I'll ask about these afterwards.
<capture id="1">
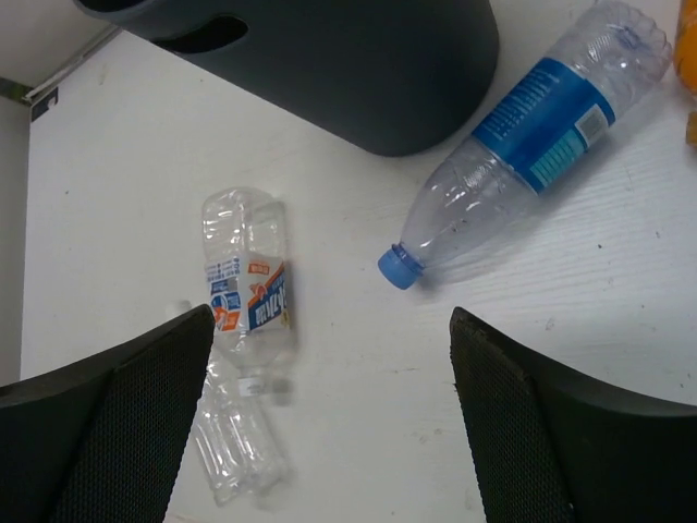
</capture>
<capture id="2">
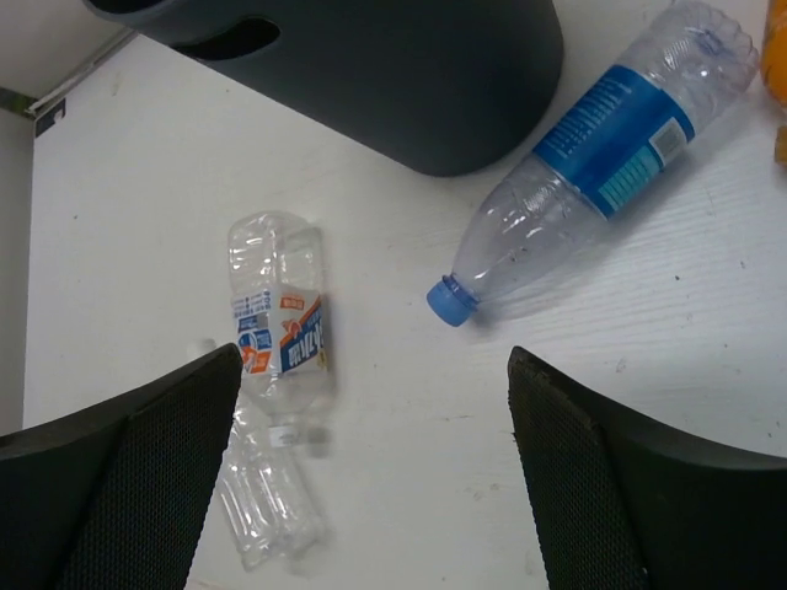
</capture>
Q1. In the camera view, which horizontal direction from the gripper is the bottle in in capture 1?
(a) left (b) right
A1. b

